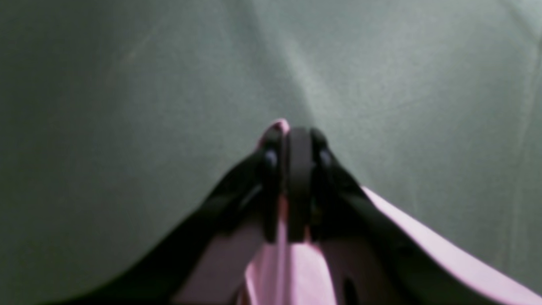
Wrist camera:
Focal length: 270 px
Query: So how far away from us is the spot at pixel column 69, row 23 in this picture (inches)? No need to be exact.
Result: 7 inches
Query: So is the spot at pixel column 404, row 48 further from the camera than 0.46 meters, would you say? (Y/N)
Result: N
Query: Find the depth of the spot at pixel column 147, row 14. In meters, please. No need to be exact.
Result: 0.18 meters
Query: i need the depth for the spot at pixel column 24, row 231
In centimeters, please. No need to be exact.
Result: 12 centimeters
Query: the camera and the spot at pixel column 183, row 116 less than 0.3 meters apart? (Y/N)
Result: Y
